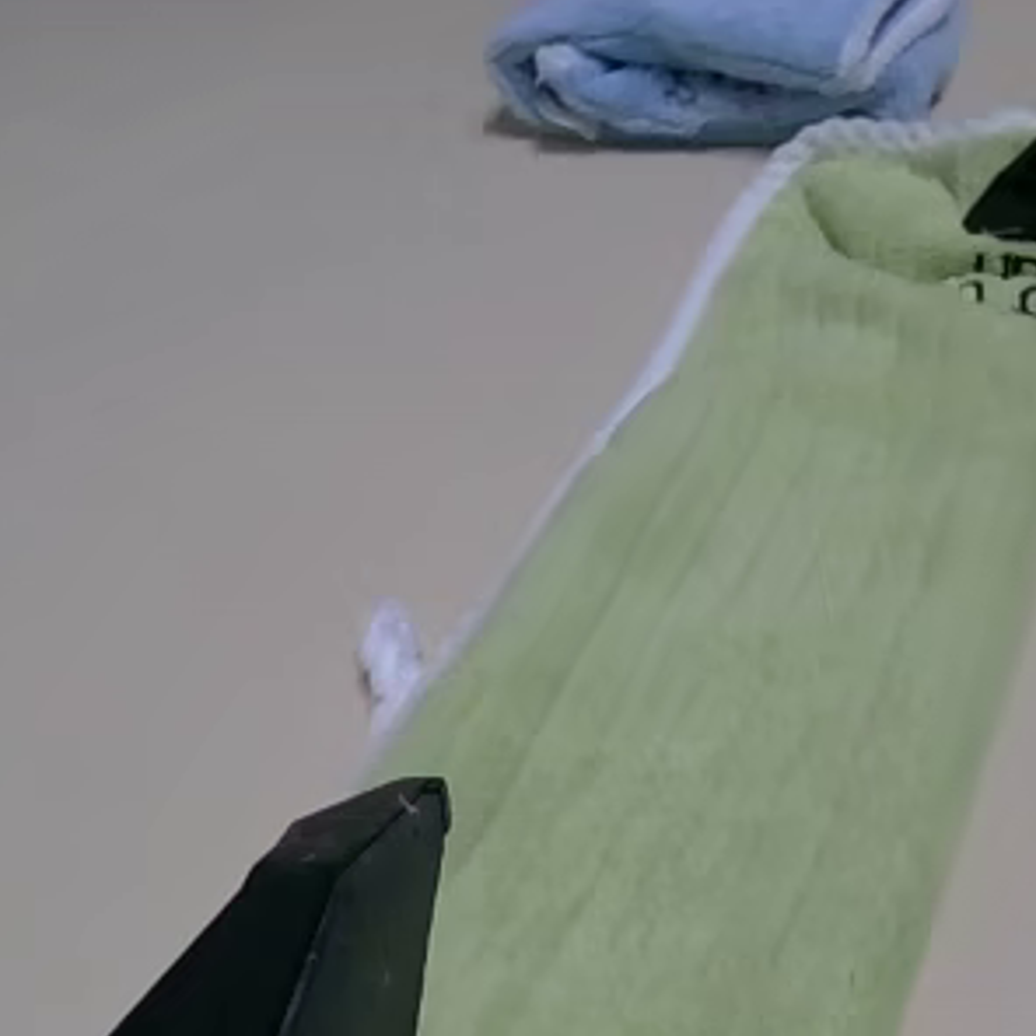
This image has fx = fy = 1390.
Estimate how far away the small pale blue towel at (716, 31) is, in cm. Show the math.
True size: about 16.5 cm
Endpoints: (502, 31), (957, 31)
Size in pixels = 957 - 502 = 455 px
Depth = focal length * true size / size in pixels = 1390 * 16.5 / 455 = 50.4 cm
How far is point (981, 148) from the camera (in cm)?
44.9
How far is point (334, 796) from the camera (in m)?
0.279
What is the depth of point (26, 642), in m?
0.328
